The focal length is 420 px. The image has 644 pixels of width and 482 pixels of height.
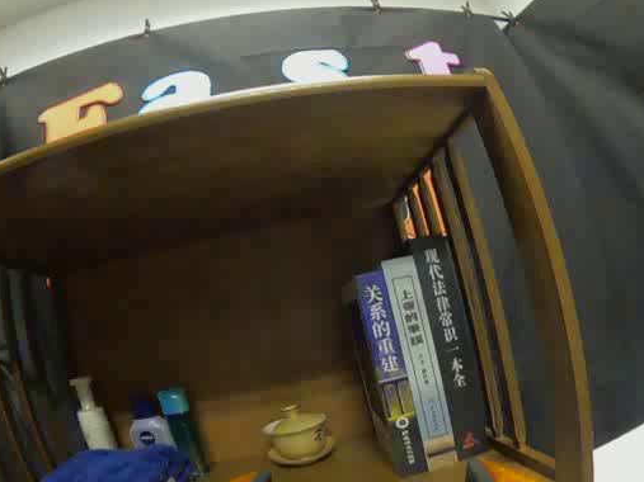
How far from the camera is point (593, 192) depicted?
1090 mm

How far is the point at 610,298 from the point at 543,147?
0.562 metres

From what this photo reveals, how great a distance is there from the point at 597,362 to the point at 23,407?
1.344m

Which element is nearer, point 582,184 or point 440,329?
point 440,329

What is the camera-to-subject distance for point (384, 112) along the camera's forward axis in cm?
34.3

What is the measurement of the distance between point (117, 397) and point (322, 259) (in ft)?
1.371

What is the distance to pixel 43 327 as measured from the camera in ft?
1.836

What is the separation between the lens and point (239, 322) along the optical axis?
1.999 ft

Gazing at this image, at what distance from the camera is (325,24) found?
4.187 feet

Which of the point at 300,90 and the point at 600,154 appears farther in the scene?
the point at 600,154

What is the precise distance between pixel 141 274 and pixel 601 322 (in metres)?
1.170

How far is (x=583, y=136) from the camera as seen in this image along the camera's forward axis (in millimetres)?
1104

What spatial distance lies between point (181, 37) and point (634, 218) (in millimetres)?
1642

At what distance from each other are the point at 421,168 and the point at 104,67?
131.7 cm

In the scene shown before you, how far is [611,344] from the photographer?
0.969m

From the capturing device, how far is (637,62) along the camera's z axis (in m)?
0.921

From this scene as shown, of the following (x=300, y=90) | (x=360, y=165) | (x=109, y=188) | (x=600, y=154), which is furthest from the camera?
(x=600, y=154)

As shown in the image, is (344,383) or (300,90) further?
(344,383)

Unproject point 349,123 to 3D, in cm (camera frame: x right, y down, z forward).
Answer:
(2.2, -12.1, 35.7)

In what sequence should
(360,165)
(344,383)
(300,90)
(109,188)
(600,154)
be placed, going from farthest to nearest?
(600,154) > (344,383) > (360,165) > (109,188) > (300,90)

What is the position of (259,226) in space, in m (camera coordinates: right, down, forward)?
(-0.096, -0.028, 0.640)

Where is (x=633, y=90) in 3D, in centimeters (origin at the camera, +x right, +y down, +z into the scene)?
(93.7, -60.5, 95.8)

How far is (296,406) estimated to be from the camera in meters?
0.520
